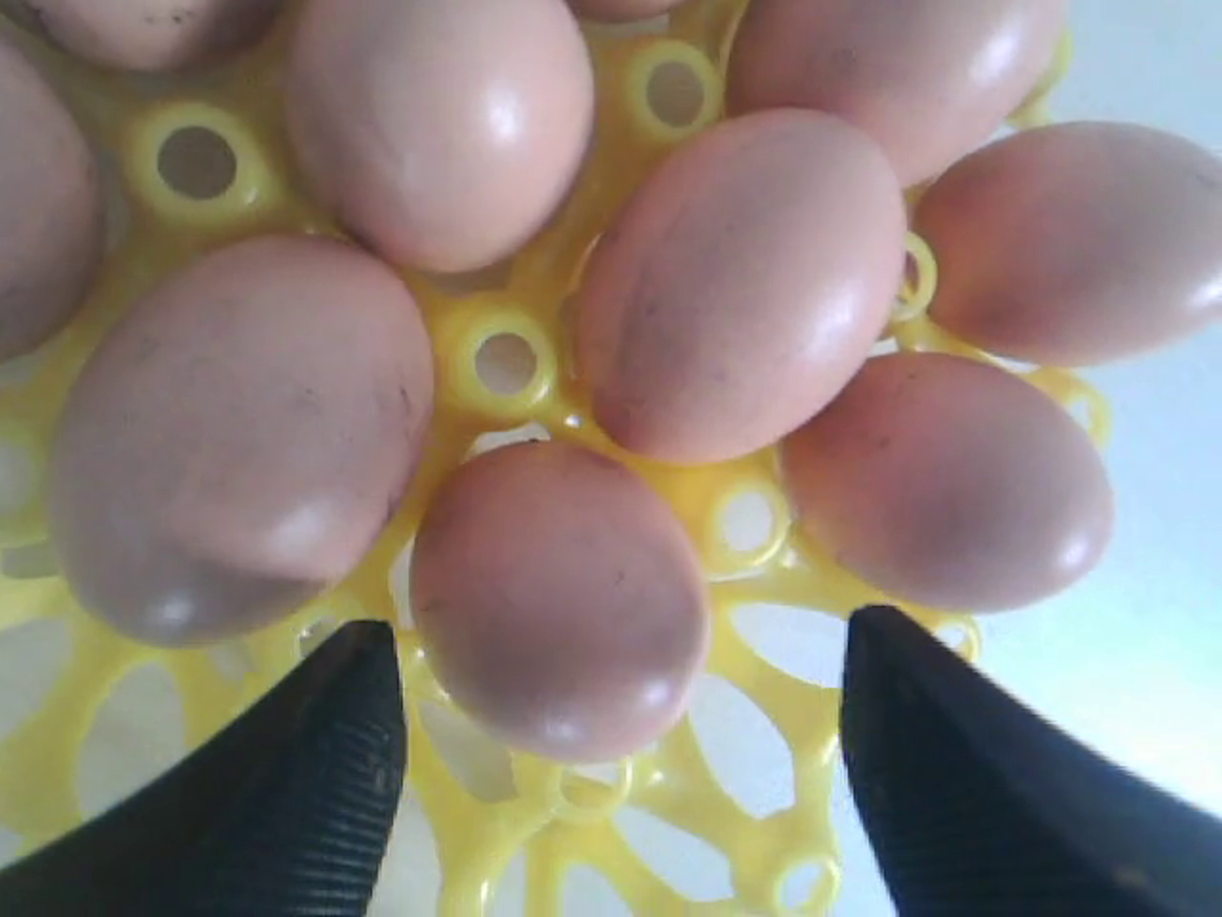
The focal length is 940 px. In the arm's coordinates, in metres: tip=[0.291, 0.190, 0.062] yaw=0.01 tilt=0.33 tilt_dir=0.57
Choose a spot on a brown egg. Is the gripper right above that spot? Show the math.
Brown egg: at (558, 583)
Going straight down, the gripper lands at: (615, 679)
Gap right in the image ≈ -0.008 m
Gap up in the image ≈ 0.013 m
Image right, in the arm's axes = (cos(yaw), sin(yaw)) = (cos(0.01), sin(0.01)) = (1.000, 0.010)
Image up, in the arm's axes = (-sin(yaw), cos(yaw)) = (-0.010, 1.000)
Move = gap right · image right + gap up · image up = -0.008 · (1.000, 0.010) + 0.013 · (-0.010, 1.000) = (-0.008, 0.013) m
New position = tip + move = (0.291, 0.190) + (-0.008, 0.013) = (0.283, 0.203) m
Distance to move = √((-0.008)² + 0.013²) = 0.015 m
Lined up (within 0.02 m)? 0.015 < 0.02, so yes
